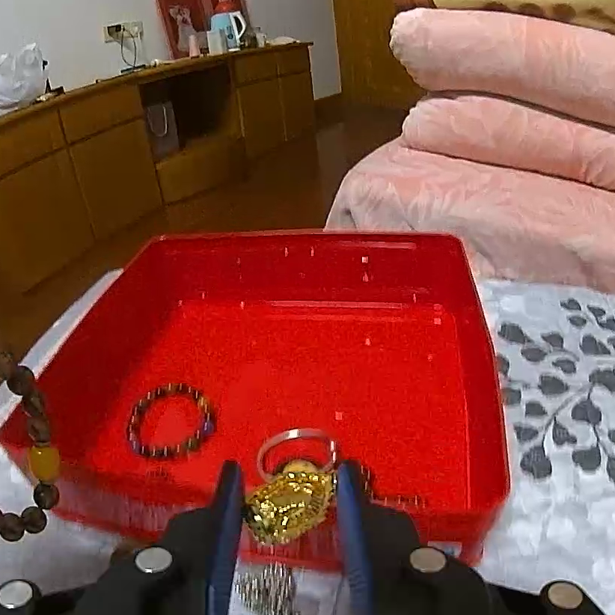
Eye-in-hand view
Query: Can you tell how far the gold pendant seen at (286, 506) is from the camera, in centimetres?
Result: Seen from the camera, the gold pendant seen at (286, 506) lies at a depth of 11.7 cm.
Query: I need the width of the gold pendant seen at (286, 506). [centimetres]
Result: The physical width of the gold pendant seen at (286, 506) comes out to 1.7 cm.
